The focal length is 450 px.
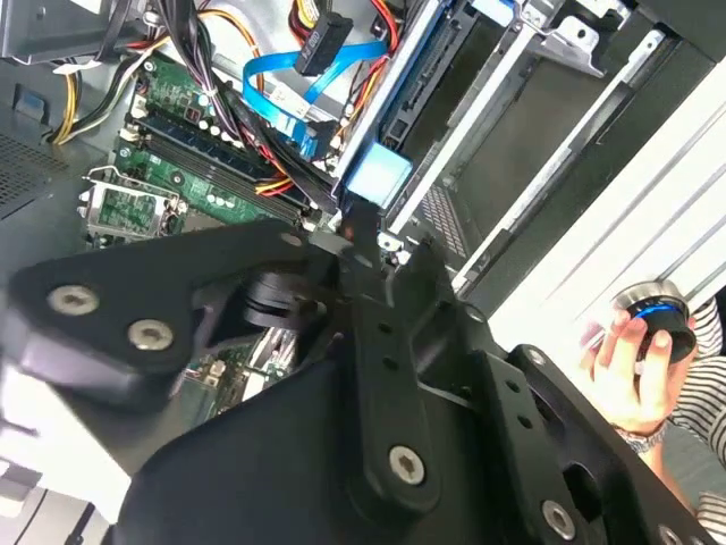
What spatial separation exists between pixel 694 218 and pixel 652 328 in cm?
10.3

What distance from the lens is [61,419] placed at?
0.203ft

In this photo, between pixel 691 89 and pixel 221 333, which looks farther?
pixel 691 89

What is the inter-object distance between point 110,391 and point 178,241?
0.117ft

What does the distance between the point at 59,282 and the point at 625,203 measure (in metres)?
0.424

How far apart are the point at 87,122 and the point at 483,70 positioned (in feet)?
0.964

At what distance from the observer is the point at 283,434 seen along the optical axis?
0.066 metres

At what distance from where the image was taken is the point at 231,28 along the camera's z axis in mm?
315

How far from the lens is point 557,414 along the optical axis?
4.14 inches

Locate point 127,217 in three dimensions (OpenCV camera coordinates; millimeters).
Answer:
(-199, -45, 382)

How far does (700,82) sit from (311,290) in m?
0.175

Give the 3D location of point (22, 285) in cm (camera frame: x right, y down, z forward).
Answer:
(-4.9, 0.2, 6.4)

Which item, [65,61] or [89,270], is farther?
[65,61]

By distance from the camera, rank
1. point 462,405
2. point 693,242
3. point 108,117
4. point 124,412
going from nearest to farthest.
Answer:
point 124,412
point 462,405
point 108,117
point 693,242

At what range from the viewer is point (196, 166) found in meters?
0.347

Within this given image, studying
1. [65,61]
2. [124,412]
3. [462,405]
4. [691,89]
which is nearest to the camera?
[124,412]

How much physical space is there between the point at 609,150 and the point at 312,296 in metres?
0.151

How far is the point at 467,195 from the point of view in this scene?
33.0 cm

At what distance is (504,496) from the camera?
0.070m

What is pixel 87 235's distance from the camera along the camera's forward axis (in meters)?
0.401

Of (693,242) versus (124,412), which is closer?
(124,412)

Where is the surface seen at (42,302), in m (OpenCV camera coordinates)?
(-0.045, 0.005, 0.063)

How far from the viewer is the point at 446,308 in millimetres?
125
